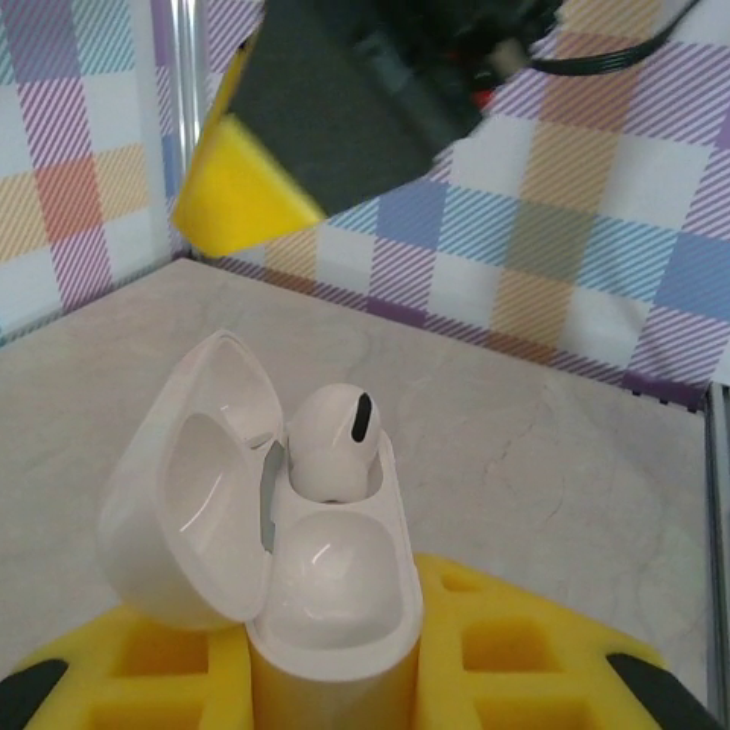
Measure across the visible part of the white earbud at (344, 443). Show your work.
Actual size ≈ 1.5 cm
Opposite edges: (289, 440), (378, 445)
Size in pixels = sqrt((378 - 289)^2 + (445 - 440)^2) = 89 px
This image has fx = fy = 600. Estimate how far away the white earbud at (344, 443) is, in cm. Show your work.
Distance from the camera = focal length * actual size / size in pixels = 600 * 1.5 / 89 = 10.1 cm
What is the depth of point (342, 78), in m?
0.14
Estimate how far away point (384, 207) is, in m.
0.79
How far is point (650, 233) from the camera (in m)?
0.66
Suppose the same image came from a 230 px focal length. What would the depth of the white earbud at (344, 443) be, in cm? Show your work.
Distance from the camera = focal length * actual size / size in pixels = 230 * 1.5 / 89 = 3.9 cm
